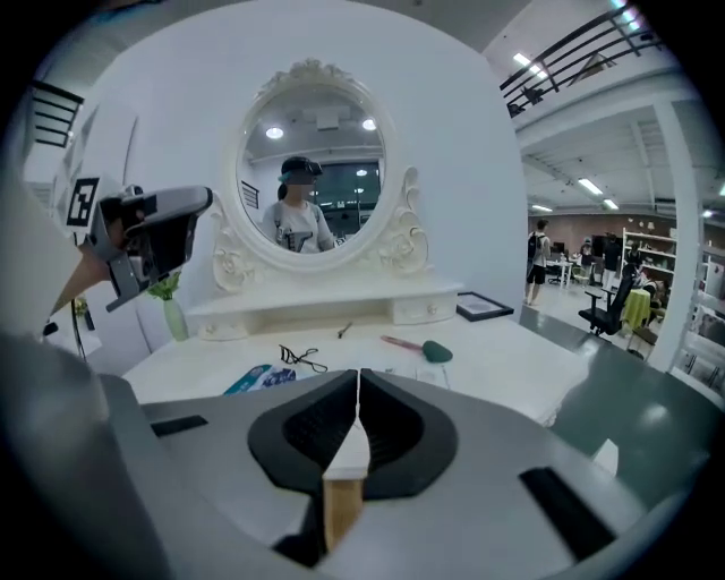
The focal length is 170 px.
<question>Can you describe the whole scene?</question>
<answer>A gripper is holding a brush-like object with a wooden-coloured part in front of a white vanity table with an ornate oval mirror. A few small items lie on the table, and the mirror reflects a person wearing a headset. To the right is a large, brightly lit room with people, shelves and an office chair.</answer>
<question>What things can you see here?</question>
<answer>A white vanity with an oval mirror, an eyelash curler, a blue packet, a green-headed tool with a pink handle, a dark frame, a green vase, a gripper holding a brush-like object, an office chair and some people.</answer>
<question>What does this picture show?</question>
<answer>It shows a gripper's view of a white vanity table with a mirror and small beauty items, with an open workspace off to the right.</answer>
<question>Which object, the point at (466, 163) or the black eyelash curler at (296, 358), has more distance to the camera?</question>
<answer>the point at (466, 163)</answer>
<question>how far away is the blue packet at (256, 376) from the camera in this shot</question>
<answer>about 24.3 centimeters</answer>
